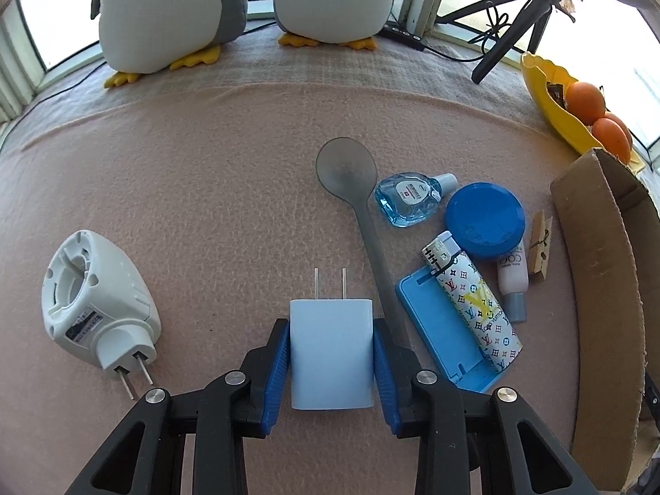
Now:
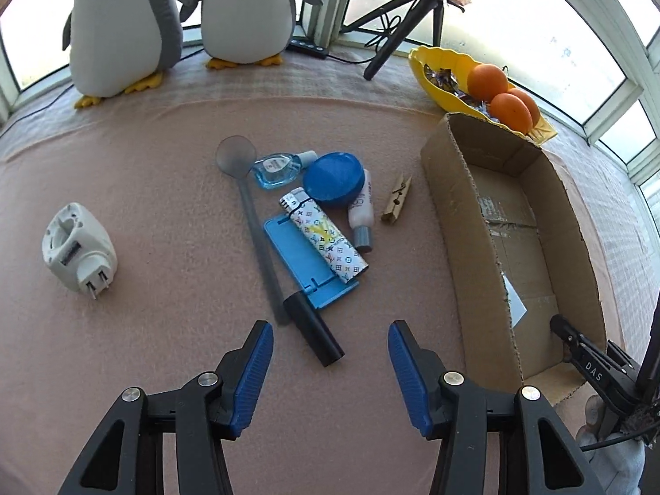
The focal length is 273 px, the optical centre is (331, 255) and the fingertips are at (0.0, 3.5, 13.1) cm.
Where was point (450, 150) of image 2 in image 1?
[604, 200]
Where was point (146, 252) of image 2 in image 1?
[207, 312]
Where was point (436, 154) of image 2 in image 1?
[578, 197]
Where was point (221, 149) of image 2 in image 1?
[323, 156]
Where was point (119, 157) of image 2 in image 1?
[162, 152]
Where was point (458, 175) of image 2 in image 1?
[612, 234]
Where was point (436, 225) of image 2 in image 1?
[569, 286]
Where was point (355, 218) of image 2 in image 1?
[509, 281]
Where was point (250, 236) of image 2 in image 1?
[377, 301]
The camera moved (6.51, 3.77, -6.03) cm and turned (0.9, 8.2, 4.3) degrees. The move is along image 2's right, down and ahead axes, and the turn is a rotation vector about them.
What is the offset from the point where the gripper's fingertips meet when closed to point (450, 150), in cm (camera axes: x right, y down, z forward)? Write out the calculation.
Same point in image 1: (604, 200)
Lens distortion: too large to triangulate
Depth ~ 19.7 cm
Right of the camera ~ 9.8 cm
Down from the camera ~ -8.6 cm
Offset = (right, down, depth) - fingertips = (9.8, -8.6, 19.7) - (0.0, 3.5, 13.1) = (9.8, -12.1, 6.6) cm
If I closed now, would that point be between the fingertips? no
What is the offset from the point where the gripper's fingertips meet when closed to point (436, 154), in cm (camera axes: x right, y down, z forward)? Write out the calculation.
Same point in image 1: (578, 197)
Lens distortion: too large to triangulate
Depth ~ 22.3 cm
Right of the camera ~ 9.5 cm
Down from the camera ~ -9.2 cm
Offset = (right, down, depth) - fingertips = (9.5, -9.2, 22.3) - (0.0, 3.5, 13.1) = (9.5, -12.7, 9.2) cm
If I closed now, would that point be between the fingertips? no
